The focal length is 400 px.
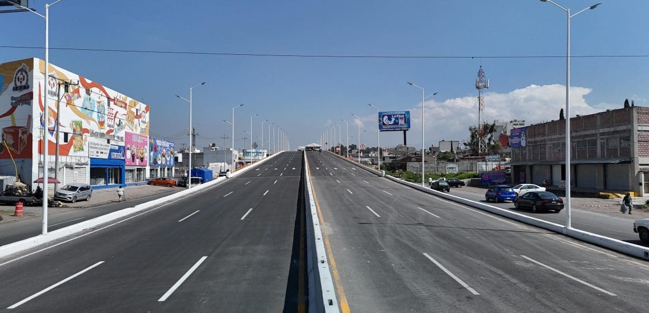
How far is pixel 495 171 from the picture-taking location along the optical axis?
57719 mm

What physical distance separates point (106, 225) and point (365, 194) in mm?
18845

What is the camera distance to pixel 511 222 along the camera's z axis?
19078 millimetres

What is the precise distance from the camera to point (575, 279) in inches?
368

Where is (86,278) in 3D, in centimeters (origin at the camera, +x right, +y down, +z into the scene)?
(-591, 303, 985)

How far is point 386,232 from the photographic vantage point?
51.0 feet

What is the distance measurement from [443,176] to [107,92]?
52.1 meters

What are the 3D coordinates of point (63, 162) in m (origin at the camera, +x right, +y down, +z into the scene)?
(-25.70, 0.63, 39.00)

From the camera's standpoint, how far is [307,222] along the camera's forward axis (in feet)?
55.3

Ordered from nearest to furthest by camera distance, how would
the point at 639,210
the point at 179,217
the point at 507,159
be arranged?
the point at 179,217 < the point at 639,210 < the point at 507,159

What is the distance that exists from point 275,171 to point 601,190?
39.6 metres

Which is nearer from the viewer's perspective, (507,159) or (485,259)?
(485,259)

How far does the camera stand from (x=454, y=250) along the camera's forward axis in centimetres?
1246

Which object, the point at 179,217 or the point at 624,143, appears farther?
the point at 624,143

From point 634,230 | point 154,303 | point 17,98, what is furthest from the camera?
point 17,98

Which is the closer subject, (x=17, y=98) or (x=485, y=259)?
(x=485, y=259)

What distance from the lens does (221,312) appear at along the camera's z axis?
740cm

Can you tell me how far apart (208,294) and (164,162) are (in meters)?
62.9

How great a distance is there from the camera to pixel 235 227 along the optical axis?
57.0 feet

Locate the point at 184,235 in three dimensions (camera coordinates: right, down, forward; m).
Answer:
(-5.60, 3.14, 15.83)

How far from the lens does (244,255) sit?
39.5 ft

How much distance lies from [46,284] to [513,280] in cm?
1098

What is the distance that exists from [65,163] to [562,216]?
42577mm
